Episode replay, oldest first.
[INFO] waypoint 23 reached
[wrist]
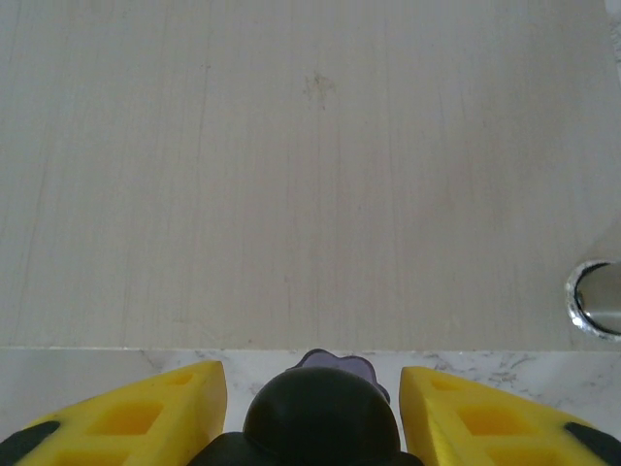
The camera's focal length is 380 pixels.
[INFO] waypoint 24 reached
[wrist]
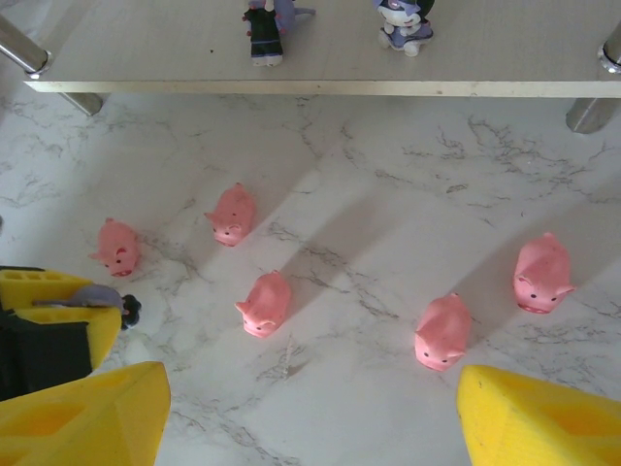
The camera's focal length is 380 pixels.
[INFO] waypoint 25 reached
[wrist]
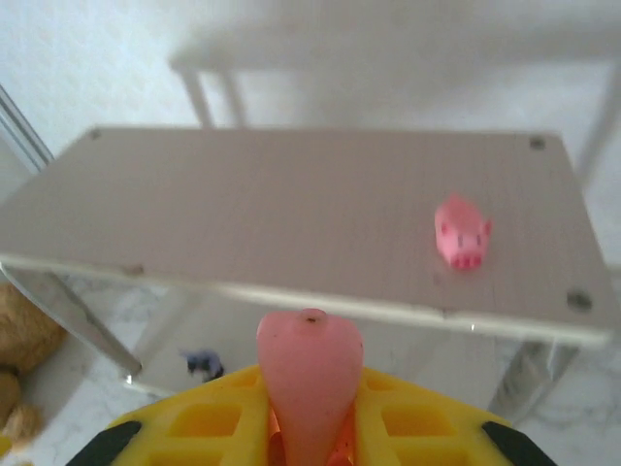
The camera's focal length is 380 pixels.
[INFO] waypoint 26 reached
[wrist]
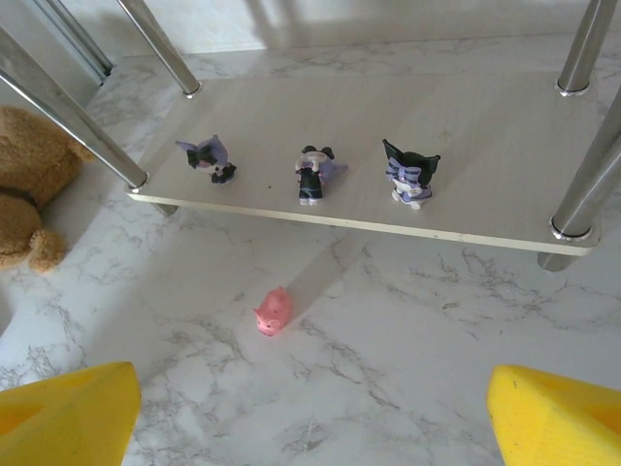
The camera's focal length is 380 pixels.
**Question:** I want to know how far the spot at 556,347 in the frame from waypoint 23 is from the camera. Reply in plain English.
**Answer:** The range from the camera to the spot at 556,347 in the frame from waypoint 23 is 14.1 cm.

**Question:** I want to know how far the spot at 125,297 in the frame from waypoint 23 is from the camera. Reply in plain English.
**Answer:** The distance from the camera to the spot at 125,297 in the frame from waypoint 23 is 14.4 cm.

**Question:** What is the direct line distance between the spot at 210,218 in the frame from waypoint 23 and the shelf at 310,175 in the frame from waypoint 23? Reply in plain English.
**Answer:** Straight-line distance, the spot at 210,218 in the frame from waypoint 23 to the shelf at 310,175 in the frame from waypoint 23: 4.4 cm.

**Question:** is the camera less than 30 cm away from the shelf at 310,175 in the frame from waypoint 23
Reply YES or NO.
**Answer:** YES.

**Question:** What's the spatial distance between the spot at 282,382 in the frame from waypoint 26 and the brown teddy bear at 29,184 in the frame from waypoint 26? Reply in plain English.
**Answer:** From the spot at 282,382 in the frame from waypoint 26 to the brown teddy bear at 29,184 in the frame from waypoint 26 it is 46.8 cm.

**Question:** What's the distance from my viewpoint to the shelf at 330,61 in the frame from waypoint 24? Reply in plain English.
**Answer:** The distance from the camera to the shelf at 330,61 in the frame from waypoint 24 is 26.9 cm.

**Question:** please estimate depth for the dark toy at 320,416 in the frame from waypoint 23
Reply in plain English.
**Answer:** The distance from the camera to the dark toy at 320,416 in the frame from waypoint 23 comes out to 7.5 cm.

